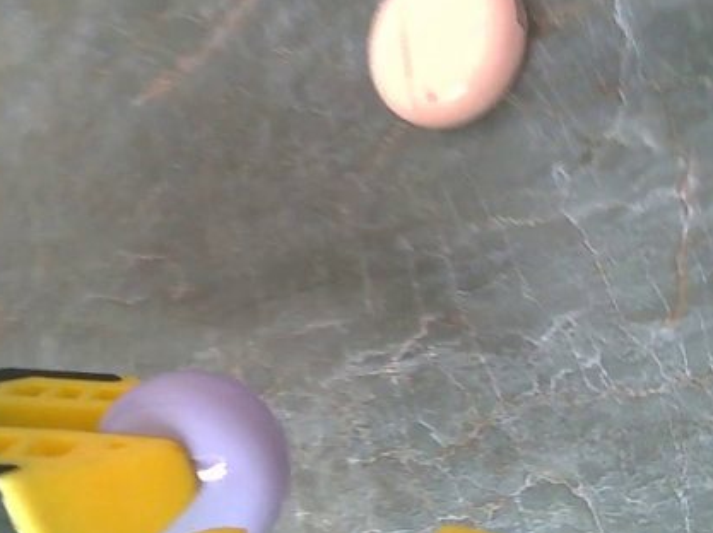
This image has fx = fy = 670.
point (455, 204) observed depth = 8.5 inches
Distance (point (38, 318), point (524, 154)) = 13.4 inches
lens-to-point (592, 325) distance = 7.3 inches
distance between point (455, 204) and point (592, 325) = 2.3 inches
